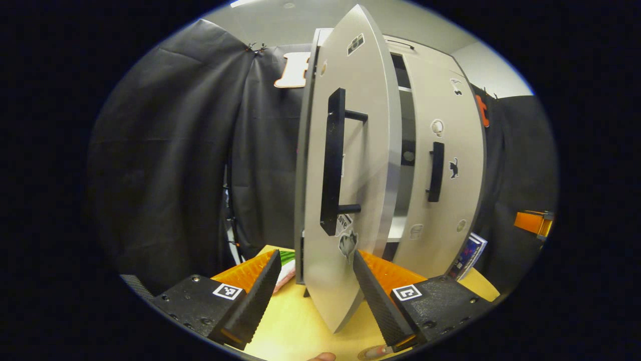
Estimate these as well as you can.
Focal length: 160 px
Question: The spot at pixel (269, 96) vs the spot at pixel (202, 123), which is nearer the lens?
A) the spot at pixel (202, 123)
B) the spot at pixel (269, 96)
Answer: A) the spot at pixel (202, 123)

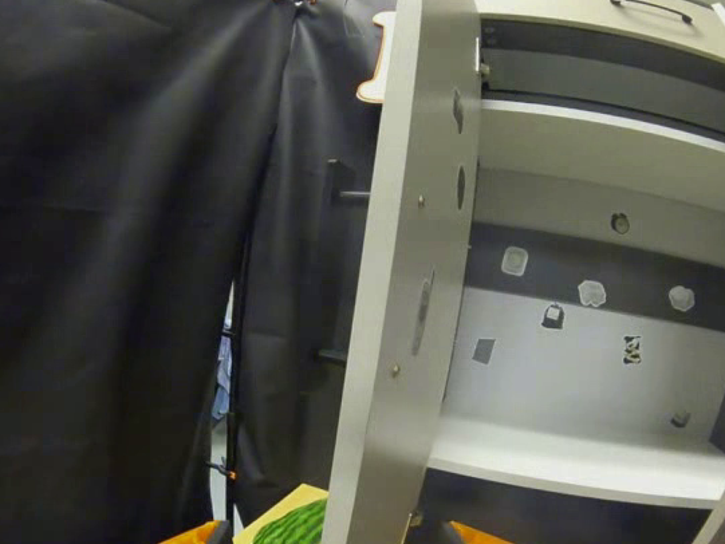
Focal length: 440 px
Question: The spot at pixel (306, 537) vs the spot at pixel (599, 453), which is nearer the lens?
A) the spot at pixel (306, 537)
B) the spot at pixel (599, 453)
Answer: B) the spot at pixel (599, 453)

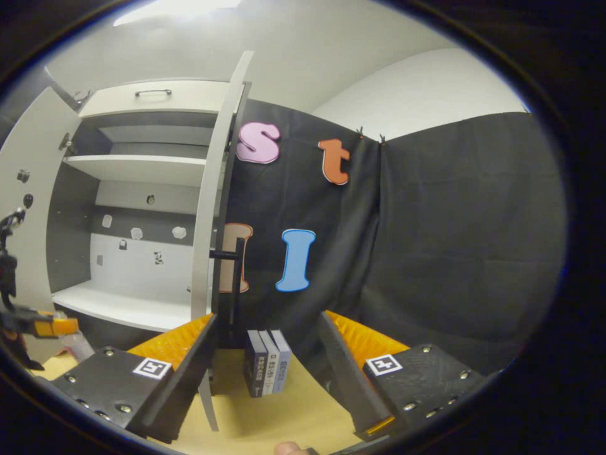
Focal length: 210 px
Question: The spot at pixel (260, 207) vs the spot at pixel (345, 161), which is nearer the lens?
A) the spot at pixel (345, 161)
B) the spot at pixel (260, 207)
Answer: B) the spot at pixel (260, 207)

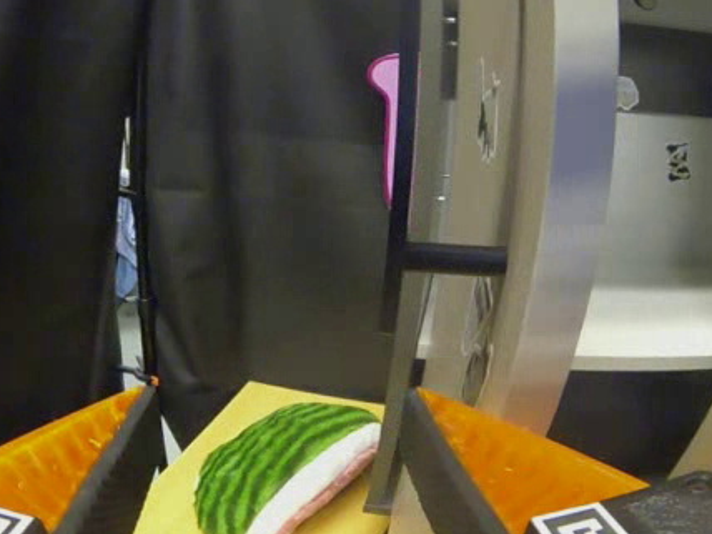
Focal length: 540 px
Question: The spot at pixel (75, 345) vs the spot at pixel (87, 484), which is nearer the lens?
A) the spot at pixel (87, 484)
B) the spot at pixel (75, 345)
Answer: A) the spot at pixel (87, 484)

